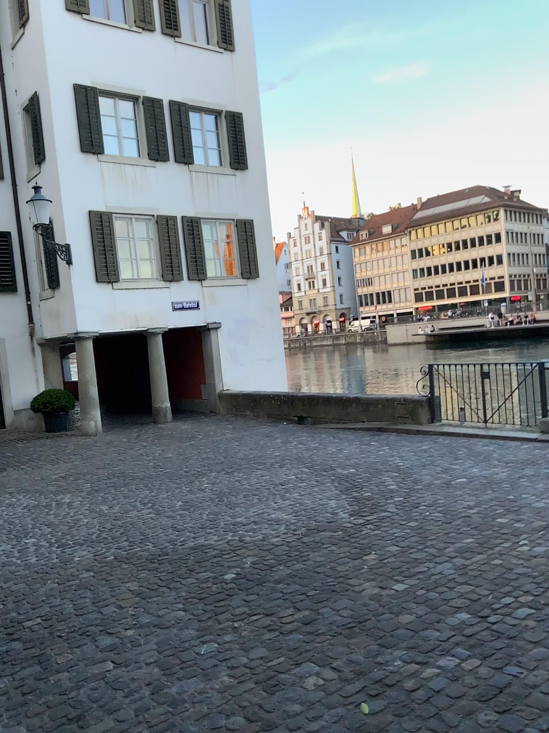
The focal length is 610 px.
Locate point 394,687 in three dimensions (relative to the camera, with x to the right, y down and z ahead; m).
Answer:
(0.52, 1.41, 2.60)

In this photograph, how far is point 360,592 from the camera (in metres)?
3.61

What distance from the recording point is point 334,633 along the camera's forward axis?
3.13 m

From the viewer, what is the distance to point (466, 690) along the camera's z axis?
8.32 ft

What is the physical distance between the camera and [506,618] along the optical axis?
311 cm

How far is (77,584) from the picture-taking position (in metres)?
4.18

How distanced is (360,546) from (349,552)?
0.45 ft

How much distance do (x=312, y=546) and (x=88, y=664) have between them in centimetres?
188

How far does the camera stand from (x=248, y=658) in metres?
2.95

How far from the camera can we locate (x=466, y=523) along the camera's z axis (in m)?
4.68

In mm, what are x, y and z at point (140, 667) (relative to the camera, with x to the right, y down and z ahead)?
(-654, 1515, 2984)

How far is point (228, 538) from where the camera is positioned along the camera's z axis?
485 cm

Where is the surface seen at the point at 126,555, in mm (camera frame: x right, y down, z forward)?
(-1135, 1515, 4676)

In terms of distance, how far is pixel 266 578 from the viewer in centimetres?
396
